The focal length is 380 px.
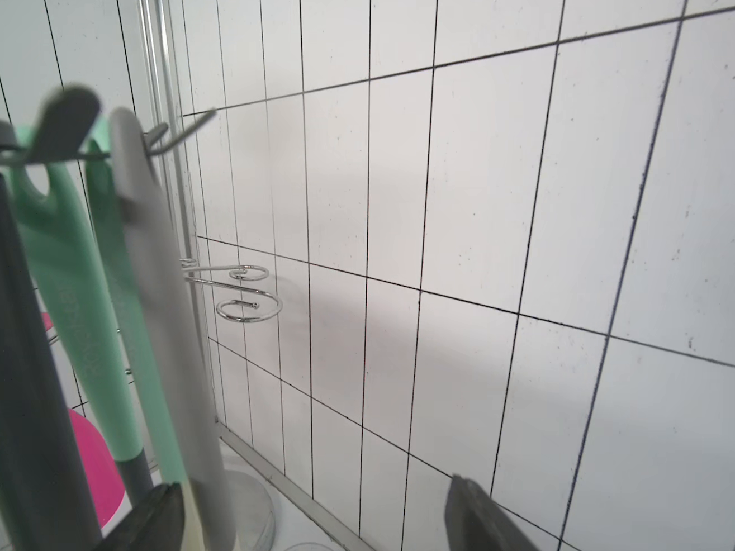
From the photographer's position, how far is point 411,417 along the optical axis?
366 mm

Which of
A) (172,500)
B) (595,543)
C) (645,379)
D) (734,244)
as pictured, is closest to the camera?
(172,500)

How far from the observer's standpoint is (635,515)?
0.272 metres

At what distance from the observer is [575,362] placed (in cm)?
27.4

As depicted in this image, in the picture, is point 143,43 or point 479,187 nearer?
point 479,187

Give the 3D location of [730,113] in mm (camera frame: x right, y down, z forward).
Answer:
(168, -71, 208)

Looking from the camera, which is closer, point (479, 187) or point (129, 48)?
point (479, 187)

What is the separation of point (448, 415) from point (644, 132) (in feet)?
0.758

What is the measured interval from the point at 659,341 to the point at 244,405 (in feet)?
1.654

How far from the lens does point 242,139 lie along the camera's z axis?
43.1 cm

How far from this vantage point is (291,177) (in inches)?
15.56

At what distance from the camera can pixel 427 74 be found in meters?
0.289

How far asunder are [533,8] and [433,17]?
65 millimetres

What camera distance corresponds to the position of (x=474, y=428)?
32.9 centimetres

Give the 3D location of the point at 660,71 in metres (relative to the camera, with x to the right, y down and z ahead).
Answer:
(0.146, -0.096, 0.219)

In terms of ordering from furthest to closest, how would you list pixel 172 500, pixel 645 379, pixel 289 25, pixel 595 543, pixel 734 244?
pixel 289 25
pixel 595 543
pixel 645 379
pixel 734 244
pixel 172 500

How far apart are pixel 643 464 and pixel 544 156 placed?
19.1cm

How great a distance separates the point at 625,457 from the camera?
0.879ft

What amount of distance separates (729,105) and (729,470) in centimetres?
18.1

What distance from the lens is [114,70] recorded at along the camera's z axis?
444mm

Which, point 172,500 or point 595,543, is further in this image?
point 595,543

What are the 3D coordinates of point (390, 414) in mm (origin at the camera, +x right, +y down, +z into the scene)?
(20, 132, 381)

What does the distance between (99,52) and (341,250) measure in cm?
38.9
